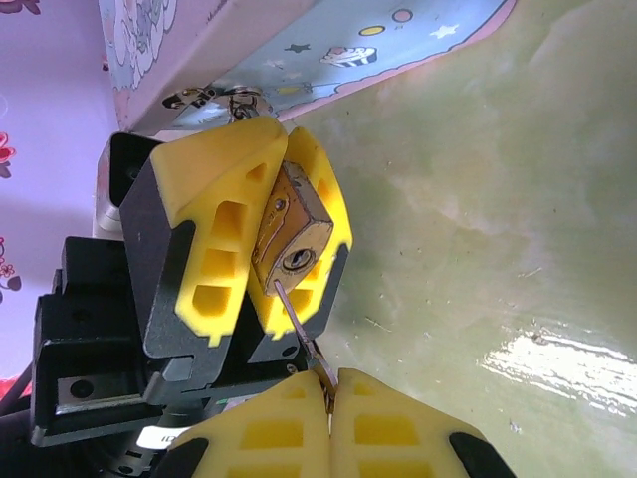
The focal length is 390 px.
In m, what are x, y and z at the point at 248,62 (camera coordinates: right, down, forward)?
(-0.021, -0.051, 0.112)

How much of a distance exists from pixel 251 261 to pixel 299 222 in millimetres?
25

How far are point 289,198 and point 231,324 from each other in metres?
0.042

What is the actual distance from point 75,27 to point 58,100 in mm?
132

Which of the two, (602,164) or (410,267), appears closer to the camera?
(602,164)

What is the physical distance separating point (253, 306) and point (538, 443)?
9.6 centimetres

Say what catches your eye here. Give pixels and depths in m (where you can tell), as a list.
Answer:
- tiny brass-gold blocky padlock (296, 240): 0.098 m
- thin silvery metal key (304, 334)

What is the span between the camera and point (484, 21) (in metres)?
0.099

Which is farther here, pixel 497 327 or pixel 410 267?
pixel 410 267

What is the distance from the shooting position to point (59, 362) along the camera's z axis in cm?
11.7

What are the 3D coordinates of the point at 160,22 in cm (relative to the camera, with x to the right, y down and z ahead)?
(-4.7, -6.4, 11.3)

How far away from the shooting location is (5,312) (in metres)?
0.618

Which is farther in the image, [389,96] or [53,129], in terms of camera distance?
[53,129]

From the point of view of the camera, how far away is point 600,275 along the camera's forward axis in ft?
0.304

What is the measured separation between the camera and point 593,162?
90 millimetres

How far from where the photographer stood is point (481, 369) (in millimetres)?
126

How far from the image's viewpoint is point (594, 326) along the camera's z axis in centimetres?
9.5

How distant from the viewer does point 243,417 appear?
0.070 m
